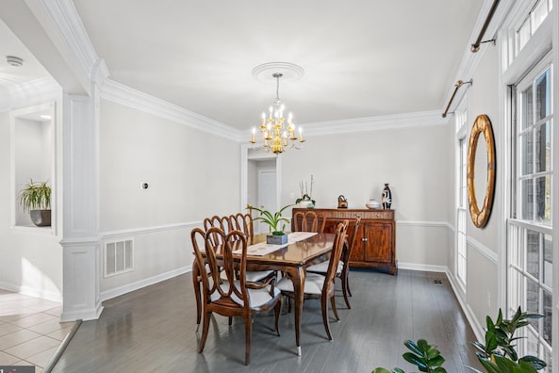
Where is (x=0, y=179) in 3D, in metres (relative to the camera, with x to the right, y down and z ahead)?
(-3.81, -0.10, 4.42)

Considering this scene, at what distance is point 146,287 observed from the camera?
453 centimetres

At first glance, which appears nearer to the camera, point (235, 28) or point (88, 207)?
point (235, 28)

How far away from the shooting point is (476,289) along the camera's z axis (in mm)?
3193

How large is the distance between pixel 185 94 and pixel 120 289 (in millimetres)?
2710

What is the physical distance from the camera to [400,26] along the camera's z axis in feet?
9.05

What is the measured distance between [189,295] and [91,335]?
1351 mm

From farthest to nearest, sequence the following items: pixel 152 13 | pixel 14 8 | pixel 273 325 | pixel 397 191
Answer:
pixel 397 191
pixel 273 325
pixel 152 13
pixel 14 8

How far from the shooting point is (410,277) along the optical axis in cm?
520

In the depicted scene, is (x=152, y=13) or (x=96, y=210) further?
(x=96, y=210)

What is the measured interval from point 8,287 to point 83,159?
2489mm

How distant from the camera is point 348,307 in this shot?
374cm

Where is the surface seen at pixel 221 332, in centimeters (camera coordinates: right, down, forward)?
(-55, 136, 309)

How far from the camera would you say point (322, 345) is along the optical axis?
2836mm

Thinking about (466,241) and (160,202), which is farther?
(160,202)

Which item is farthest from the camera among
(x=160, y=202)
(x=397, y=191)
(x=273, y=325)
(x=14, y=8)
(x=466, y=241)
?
(x=397, y=191)

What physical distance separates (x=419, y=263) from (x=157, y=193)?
14.6 feet

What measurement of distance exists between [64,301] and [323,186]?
177 inches

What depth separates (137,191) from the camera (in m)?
4.47

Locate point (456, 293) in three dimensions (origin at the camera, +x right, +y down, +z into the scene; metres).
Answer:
(2.24, 1.36, 4.25)

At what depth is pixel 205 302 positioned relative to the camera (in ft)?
8.85

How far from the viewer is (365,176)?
20.0 feet

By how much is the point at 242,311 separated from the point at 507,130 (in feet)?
7.62
